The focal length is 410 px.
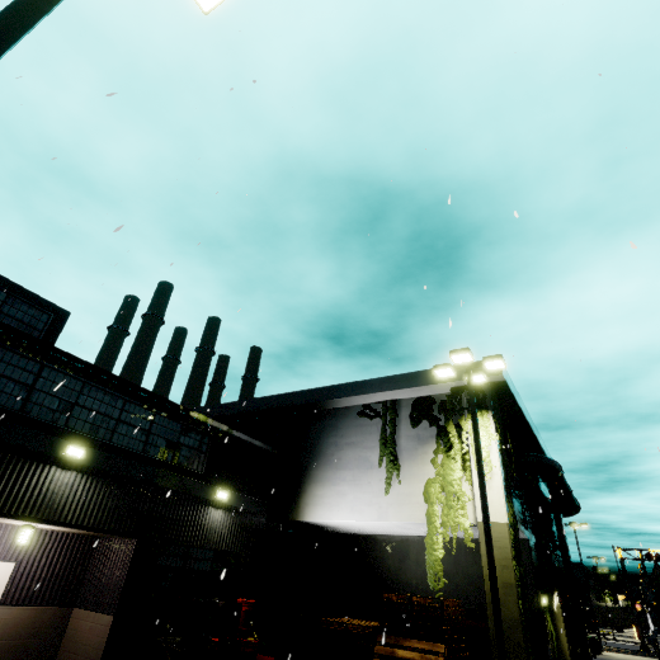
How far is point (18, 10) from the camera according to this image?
3.03 m

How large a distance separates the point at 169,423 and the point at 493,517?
1158 centimetres

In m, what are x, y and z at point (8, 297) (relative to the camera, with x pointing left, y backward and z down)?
(10.89, -13.55, -1.08)

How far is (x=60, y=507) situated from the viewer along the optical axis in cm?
1094

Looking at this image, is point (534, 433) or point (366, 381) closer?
point (366, 381)

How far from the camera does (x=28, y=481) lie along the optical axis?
10423 millimetres

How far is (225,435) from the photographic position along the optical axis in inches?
649

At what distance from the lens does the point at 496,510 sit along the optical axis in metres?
13.9

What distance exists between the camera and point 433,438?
55.0 ft

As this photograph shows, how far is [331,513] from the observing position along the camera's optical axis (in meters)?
17.5

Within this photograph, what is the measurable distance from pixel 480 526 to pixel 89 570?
12.7 meters

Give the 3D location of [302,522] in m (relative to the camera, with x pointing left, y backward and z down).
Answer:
(1.24, -18.71, 8.74)

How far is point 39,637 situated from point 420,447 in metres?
13.6

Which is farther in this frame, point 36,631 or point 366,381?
point 366,381

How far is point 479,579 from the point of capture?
1707 cm

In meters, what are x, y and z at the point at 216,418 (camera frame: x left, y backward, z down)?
(6.40, -22.96, 4.99)

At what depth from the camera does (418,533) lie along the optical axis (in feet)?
60.5

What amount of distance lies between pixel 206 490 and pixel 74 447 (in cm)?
532

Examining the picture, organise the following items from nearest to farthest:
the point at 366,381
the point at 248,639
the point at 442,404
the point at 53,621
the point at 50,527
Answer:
the point at 50,527 → the point at 53,621 → the point at 248,639 → the point at 442,404 → the point at 366,381

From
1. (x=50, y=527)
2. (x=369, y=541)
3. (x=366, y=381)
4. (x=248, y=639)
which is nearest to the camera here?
(x=50, y=527)

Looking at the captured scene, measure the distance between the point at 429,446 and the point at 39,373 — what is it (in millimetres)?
13732

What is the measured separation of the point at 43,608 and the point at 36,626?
41 centimetres

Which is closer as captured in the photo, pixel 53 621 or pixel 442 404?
pixel 53 621
